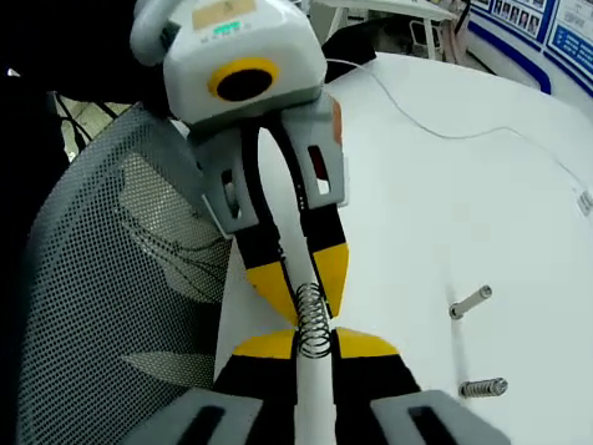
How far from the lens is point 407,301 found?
22.8cm

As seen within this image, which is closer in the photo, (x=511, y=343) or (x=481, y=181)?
(x=511, y=343)

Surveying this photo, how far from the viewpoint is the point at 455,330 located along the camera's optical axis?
20.5 centimetres

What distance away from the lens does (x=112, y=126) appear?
0.177 metres

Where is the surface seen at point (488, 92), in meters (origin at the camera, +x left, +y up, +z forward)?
(-0.479, 0.321, 0.468)

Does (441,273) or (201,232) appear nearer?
(441,273)

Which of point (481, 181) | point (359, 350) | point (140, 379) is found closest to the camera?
point (359, 350)

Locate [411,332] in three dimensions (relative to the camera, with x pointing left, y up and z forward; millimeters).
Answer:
(-104, -103, 211)

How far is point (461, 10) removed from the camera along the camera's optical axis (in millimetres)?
1361

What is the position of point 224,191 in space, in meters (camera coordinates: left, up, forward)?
(0.040, 0.017, 0.141)

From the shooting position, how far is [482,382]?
0.150 m

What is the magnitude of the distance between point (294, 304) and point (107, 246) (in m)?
0.161

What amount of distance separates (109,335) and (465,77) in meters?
0.833

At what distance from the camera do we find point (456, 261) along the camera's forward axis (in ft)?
0.804

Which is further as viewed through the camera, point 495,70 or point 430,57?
point 495,70

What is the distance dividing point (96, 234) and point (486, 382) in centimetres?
33.8

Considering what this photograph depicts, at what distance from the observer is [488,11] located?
1828 millimetres

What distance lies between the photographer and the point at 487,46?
2.146m

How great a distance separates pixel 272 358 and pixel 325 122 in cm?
11.8

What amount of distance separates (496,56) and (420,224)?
3.551m

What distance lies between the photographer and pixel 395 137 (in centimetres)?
36.2

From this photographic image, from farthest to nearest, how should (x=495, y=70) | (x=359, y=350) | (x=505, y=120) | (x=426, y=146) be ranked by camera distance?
(x=495, y=70)
(x=505, y=120)
(x=426, y=146)
(x=359, y=350)

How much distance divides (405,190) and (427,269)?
108 mm
